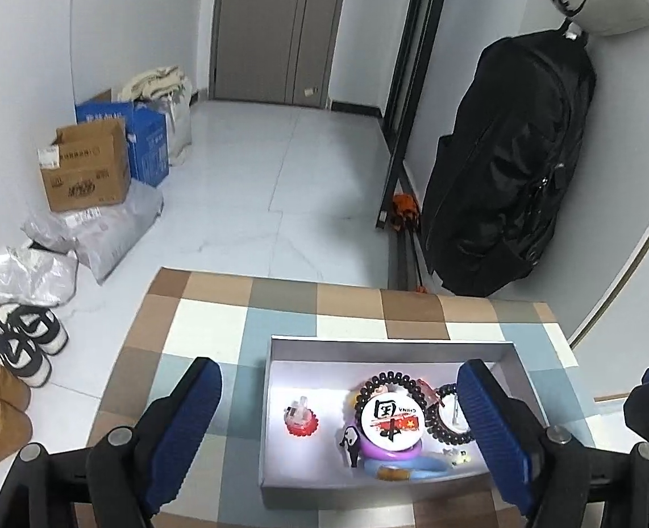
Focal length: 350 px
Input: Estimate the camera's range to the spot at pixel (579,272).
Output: Roughly 16.3 in.
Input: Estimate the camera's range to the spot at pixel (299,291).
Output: Roughly 13.2 in.
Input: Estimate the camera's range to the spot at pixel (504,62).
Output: Roughly 16.0 in.
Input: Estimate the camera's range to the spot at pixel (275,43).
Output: Roughly 77.9 in.
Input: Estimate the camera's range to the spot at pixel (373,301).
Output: Roughly 13.3 in.
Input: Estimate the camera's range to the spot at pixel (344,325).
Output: Roughly 12.2 in.
